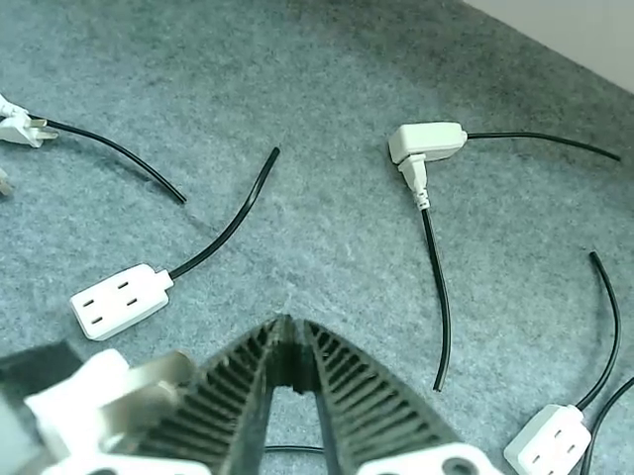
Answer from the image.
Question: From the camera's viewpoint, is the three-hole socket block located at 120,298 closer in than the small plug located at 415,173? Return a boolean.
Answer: true

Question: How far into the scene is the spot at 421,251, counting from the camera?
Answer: Roughly 0.325 metres from the viewpoint.

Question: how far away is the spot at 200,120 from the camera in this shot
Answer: Depth: 0.334 metres.

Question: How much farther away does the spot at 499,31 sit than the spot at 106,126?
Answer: 0.071 metres.

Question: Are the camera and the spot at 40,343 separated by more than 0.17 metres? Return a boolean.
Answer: true

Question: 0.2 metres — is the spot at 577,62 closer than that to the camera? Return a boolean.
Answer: false

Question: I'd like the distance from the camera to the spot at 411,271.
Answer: Close to 0.320 metres.

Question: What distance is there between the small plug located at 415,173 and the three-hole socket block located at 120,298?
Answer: 0.212 metres or so.

